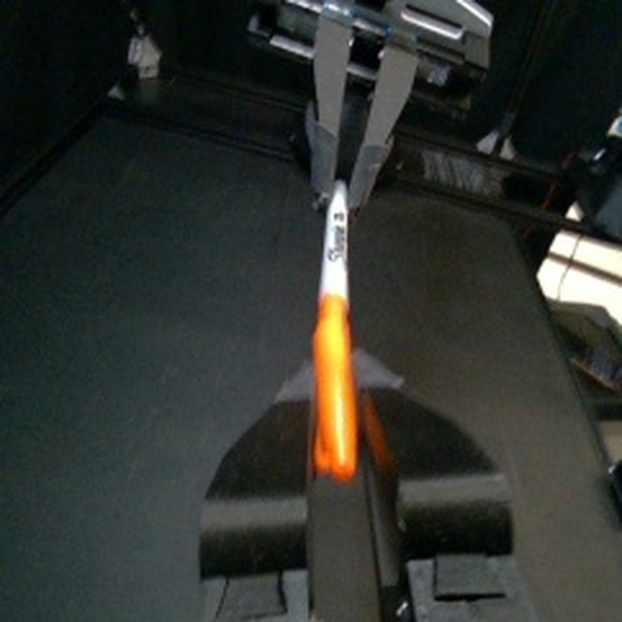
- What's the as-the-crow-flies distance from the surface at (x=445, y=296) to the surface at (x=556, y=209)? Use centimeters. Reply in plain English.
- Somewhere around 54.1 cm.
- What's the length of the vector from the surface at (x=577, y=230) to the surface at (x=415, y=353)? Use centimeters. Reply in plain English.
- Best guess: 49.7 cm.
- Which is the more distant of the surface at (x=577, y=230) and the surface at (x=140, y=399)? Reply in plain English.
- The surface at (x=577, y=230) lies farther out.
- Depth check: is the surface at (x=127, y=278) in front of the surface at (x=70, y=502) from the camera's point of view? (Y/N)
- N.
